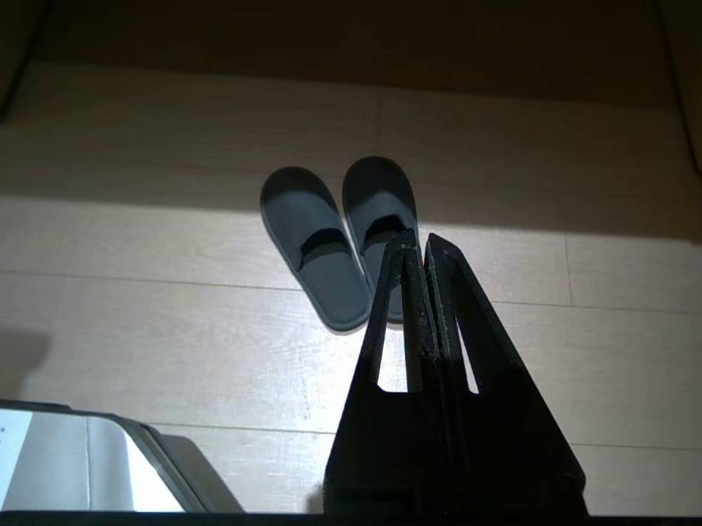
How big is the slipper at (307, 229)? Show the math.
Real size ≈ 27.0 cm
Opposite edges: (278, 170), (355, 326)
Apparent size = √((355 − 278)² + (326 − 170)²) = 174 px
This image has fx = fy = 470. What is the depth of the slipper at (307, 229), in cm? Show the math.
Distance = focal length × real size ÷ apparent size = 470 × 27.0 ÷ 174 = 72.9 cm
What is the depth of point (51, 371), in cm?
63.2
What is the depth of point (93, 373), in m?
0.64
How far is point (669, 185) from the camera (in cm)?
81.0
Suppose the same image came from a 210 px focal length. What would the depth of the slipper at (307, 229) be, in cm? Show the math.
Distance = focal length × real size ÷ apparent size = 210 × 27.0 ÷ 174 = 32.6 cm
